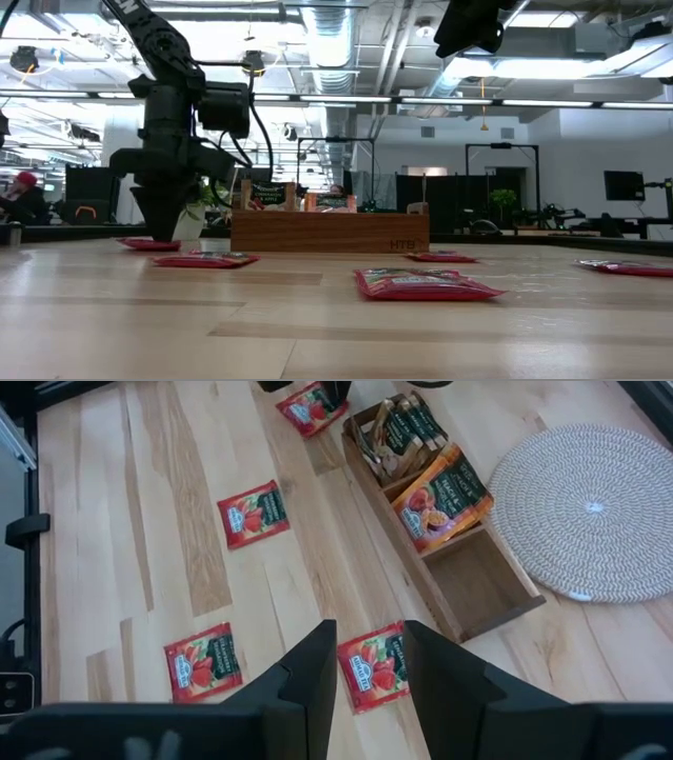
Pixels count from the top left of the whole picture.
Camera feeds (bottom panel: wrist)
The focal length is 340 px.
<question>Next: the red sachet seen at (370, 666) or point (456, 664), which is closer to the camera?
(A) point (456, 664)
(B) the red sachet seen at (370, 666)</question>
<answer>A</answer>
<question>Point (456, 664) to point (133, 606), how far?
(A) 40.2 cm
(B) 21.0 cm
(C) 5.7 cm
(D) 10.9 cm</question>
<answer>A</answer>
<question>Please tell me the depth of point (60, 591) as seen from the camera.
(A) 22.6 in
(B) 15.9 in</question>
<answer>B</answer>
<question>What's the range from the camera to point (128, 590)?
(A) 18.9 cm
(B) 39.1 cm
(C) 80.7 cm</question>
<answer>B</answer>
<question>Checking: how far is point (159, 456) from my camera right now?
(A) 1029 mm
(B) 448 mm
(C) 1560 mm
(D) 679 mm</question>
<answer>B</answer>
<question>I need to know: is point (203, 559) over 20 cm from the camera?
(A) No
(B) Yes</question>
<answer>B</answer>
